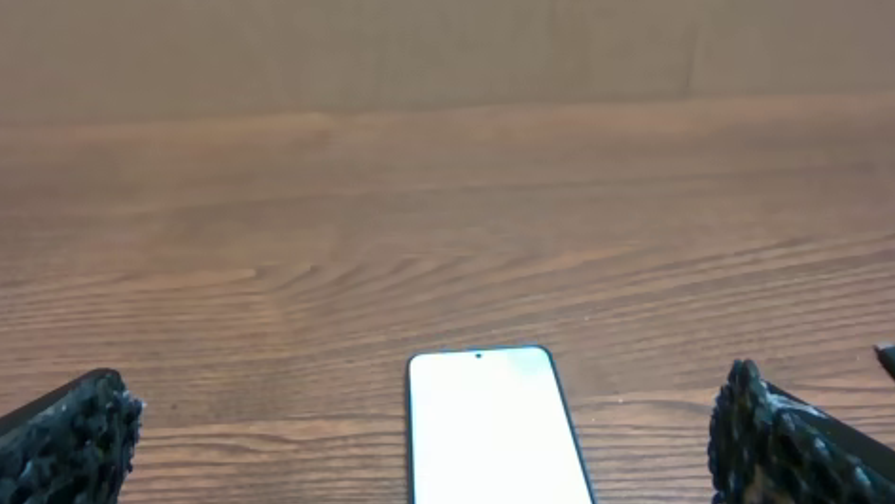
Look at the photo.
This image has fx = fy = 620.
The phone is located 19.7 cm from the end effector's fingertips.
